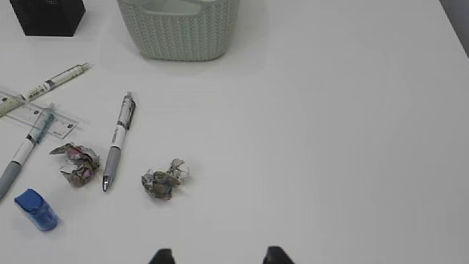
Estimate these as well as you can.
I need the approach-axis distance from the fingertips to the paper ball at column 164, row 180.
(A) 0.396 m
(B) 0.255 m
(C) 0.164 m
B
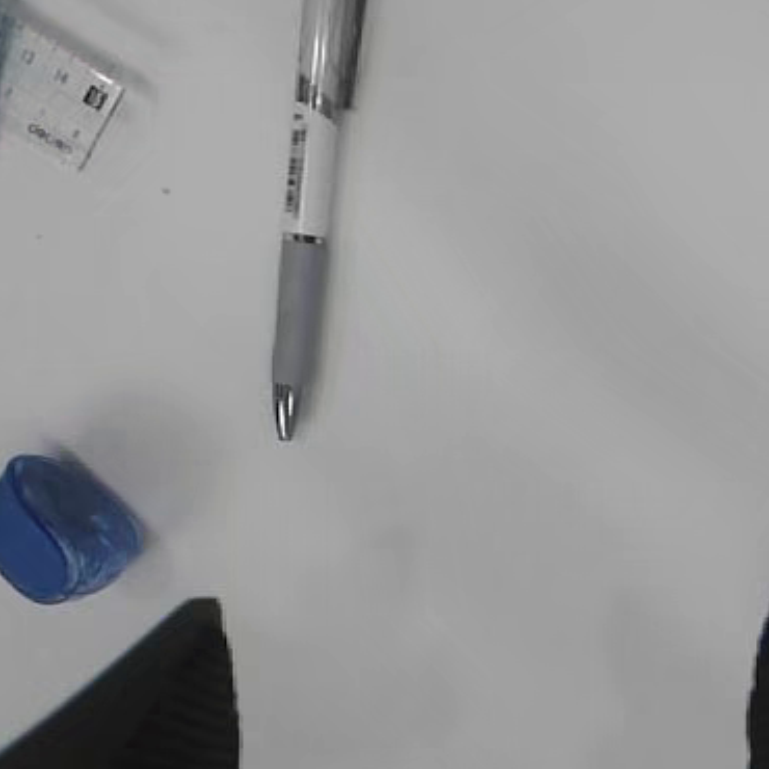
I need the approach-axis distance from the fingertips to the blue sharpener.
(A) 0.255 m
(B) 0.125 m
B
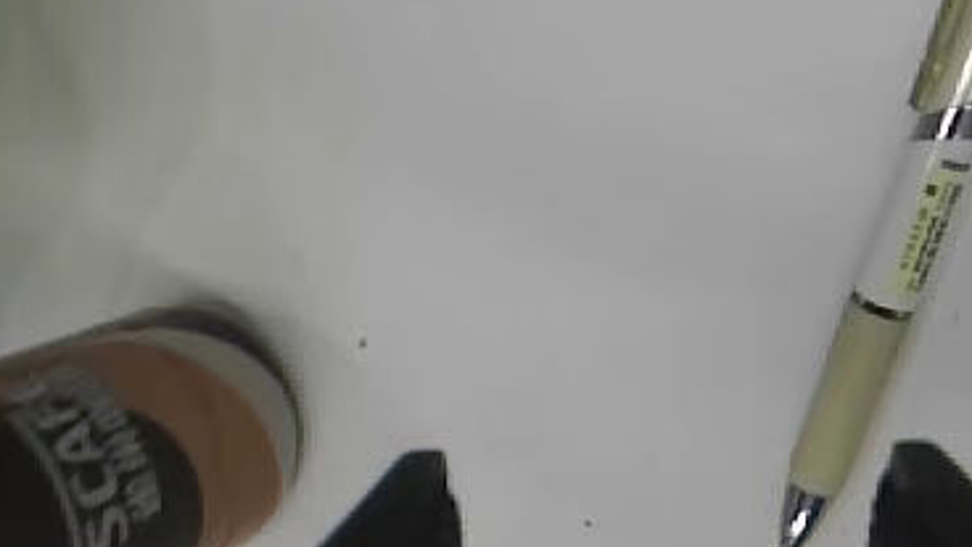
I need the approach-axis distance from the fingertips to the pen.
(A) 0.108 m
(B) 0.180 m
A
